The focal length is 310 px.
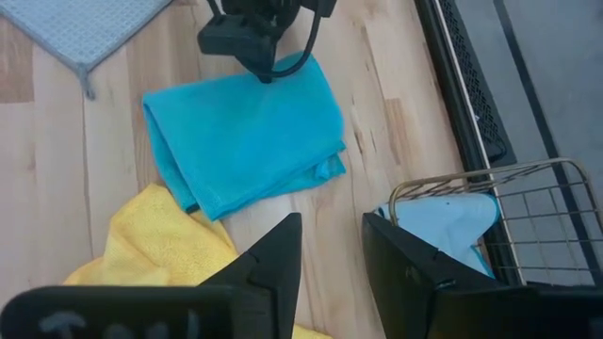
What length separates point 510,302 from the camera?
0.040 m

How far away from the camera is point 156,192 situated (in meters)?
0.306

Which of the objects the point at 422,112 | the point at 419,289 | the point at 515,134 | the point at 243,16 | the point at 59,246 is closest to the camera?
the point at 419,289

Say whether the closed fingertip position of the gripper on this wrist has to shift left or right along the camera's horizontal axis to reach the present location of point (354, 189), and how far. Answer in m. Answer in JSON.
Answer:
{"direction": "right", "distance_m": 0.052}

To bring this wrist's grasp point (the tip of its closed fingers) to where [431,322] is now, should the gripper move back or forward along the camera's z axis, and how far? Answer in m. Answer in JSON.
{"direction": "back", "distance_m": 0.050}

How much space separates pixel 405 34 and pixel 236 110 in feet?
0.921

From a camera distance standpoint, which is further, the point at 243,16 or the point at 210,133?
the point at 210,133

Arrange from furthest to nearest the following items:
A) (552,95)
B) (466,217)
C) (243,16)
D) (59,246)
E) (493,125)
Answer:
(552,95)
(493,125)
(466,217)
(59,246)
(243,16)

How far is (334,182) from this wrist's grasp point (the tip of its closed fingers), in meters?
0.256

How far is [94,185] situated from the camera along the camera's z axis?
0.986ft

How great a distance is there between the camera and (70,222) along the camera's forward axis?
0.288m

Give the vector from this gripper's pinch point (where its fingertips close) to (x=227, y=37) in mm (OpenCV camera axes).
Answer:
(-71, -126, 134)

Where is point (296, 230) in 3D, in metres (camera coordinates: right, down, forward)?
(-0.002, 0.017, 0.089)

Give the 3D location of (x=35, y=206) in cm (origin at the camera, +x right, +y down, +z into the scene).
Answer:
(-25.2, 3.3, 28.4)

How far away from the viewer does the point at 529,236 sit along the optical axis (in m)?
1.414

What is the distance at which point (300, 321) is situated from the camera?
12.58 inches

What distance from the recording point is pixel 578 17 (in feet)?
6.347

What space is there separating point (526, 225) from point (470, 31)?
3.497ft

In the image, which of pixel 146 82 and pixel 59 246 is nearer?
pixel 59 246

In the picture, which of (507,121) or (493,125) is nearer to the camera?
(493,125)

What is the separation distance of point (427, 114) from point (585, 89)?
2.071 m

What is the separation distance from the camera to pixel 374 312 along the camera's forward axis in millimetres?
341

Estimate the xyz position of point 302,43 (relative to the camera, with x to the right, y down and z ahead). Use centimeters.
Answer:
(0.0, -16.6, 39.7)

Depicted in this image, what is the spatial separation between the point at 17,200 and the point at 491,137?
912 millimetres

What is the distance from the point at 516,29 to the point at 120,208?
223.4 cm

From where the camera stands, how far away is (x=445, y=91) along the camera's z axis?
0.431 meters

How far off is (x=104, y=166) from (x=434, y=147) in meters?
0.394
